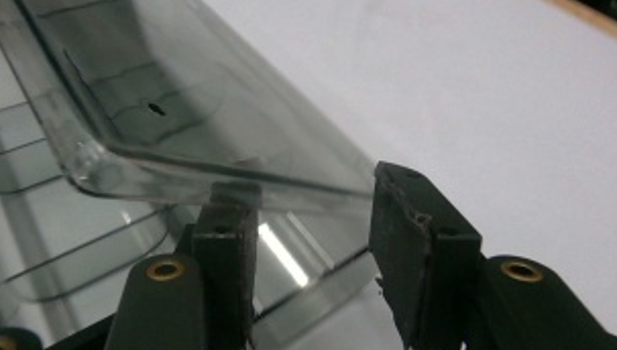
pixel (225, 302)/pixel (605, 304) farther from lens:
pixel (605, 304)
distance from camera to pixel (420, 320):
3.2 in
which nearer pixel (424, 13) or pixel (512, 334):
pixel (512, 334)
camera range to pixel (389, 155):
9.5 in
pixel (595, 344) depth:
2.3 in
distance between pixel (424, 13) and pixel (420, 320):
12.6 in
